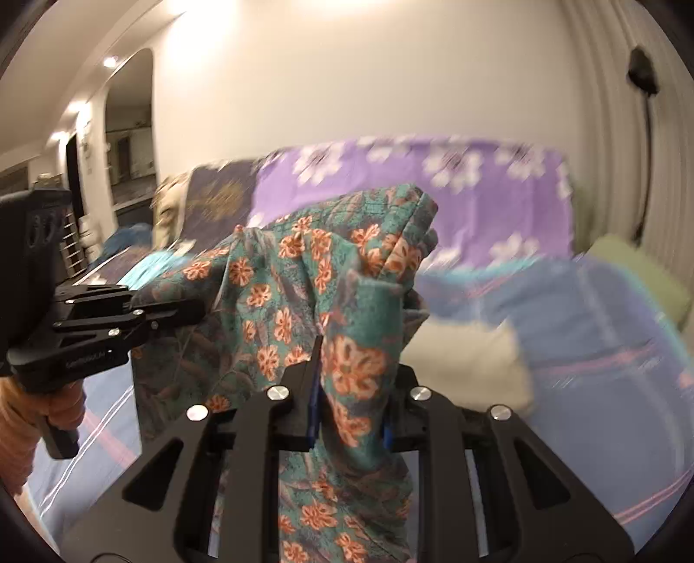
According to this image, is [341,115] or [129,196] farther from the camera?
[129,196]

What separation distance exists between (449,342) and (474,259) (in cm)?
66.9

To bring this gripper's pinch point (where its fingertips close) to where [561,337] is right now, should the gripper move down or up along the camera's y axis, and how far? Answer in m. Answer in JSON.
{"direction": "down", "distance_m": 0.097}

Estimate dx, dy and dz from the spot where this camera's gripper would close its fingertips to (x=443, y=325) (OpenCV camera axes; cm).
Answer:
(15.6, 4.8, 27.9)

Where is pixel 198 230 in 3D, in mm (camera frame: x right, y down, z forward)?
(-803, -234, 1263)

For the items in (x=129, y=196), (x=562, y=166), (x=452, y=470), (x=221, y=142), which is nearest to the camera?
(x=452, y=470)

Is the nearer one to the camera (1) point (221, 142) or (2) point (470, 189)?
(2) point (470, 189)

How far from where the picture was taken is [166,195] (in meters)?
1.287

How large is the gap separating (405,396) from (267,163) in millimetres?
1358

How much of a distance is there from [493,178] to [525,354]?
31.10 inches

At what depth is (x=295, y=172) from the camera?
1167 mm

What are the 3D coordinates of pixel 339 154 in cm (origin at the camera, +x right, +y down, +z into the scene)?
(-3.1, -53.4, 110.7)

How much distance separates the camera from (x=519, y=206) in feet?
2.916

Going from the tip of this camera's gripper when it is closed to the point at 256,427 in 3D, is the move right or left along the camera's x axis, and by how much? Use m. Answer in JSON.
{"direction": "left", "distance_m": 0.026}

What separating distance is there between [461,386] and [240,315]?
0.855 ft

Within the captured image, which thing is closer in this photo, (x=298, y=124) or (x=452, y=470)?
(x=452, y=470)

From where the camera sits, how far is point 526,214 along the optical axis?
88.0 cm

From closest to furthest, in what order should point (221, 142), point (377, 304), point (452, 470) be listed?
point (452, 470) → point (377, 304) → point (221, 142)

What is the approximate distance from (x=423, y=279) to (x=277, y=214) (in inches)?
29.18

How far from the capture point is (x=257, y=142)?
49.90 inches

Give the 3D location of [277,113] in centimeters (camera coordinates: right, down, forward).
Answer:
(-36.7, -85.0, 118.3)

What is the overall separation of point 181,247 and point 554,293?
1.597 metres

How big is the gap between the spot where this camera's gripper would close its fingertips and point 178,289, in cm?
11.5

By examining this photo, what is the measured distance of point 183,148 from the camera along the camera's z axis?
4.626ft

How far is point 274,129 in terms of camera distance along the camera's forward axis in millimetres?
1219

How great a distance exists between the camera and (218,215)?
1.245 m

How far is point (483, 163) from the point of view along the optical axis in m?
0.934
